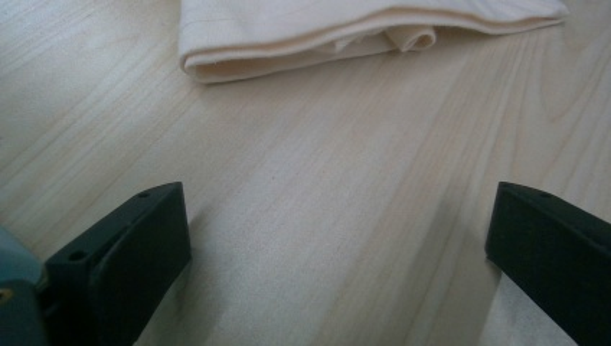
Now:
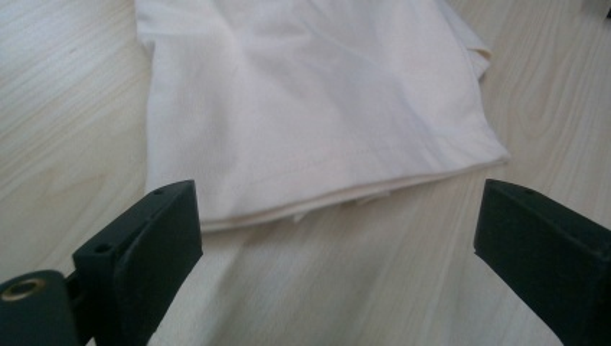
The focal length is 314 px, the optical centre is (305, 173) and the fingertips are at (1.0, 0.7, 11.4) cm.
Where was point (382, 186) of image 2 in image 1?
[429, 17]
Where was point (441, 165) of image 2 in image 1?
[492, 12]
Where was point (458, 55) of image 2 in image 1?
out of view
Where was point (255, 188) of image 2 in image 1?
[295, 15]
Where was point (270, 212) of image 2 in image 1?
[310, 37]
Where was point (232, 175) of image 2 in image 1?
[269, 5]
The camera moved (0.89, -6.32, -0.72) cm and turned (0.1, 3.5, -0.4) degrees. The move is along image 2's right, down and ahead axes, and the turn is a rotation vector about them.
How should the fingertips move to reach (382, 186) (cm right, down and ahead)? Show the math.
Same point in image 1: (429, 17)
Lens distortion: small
Without the rotation = (429, 17) rotated by (-0.1, -3.5, 0.4) degrees = (408, 22)
Shift in y = 22 − 186 = -164 px
Pixels from centre = 22 − 173 = -151 px
Depth = (focal length × move down − pixels from centre × move ahead) ÷ shift = (314 × (-6.32) − (-151) × (-0.72)) ÷ (-164) = (-1984.48 − 108.72) ÷ (-164) = -2093.2 ÷ (-164) = 12.8 cm
Right of the camera = (x − centre x) × depth ÷ focal length = (382 − 305) × 12.8 ÷ 314 = 3.1 cm
Down from the camera = (y − centre y) × depth ÷ focal length = (186 − 173) × 12.8 ÷ 314 = 0.5 cm
From the fingertips = (right, down, depth) − fingertips = (3.1, 0.5, 12.8) − (1.0, 0.7, 11.4) = (2.1, -0.2, 1.4) cm
Is that point where the fingertips would close? maybe
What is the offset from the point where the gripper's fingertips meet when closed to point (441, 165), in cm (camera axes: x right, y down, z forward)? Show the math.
Same point in image 1: (492, 12)
Lens distortion: small
Without the rotation = (492, 12) rotated by (-0.1, -3.5, 0.4) degrees = (468, 19)
Shift in y = 19 − 165 = -146 px
Pixels from centre = 19 − 173 = -154 px
Depth = (focal length × move down − pixels from centre × move ahead) ÷ shift = (314 × (-6.32) − (-154) × (-0.72)) ÷ (-146) = (-1984.48 − 110.88) ÷ (-146) = -2095.36 ÷ (-146) = 14.4 cm
Right of the camera = (x − centre x) × depth ÷ focal length = (441 − 305) × 14.4 ÷ 314 = 6.2 cm
Down from the camera = (y − centre y) × depth ÷ focal length = (165 − 173) × 14.4 ÷ 314 = -0.4 cm
From the fingertips = (right, down, depth) − fingertips = (6.2, -0.4, 14.4) − (1.0, 0.7, 11.4) = (5.2, -1.1, 3.0) cm
Is that point where the fingertips would close? no
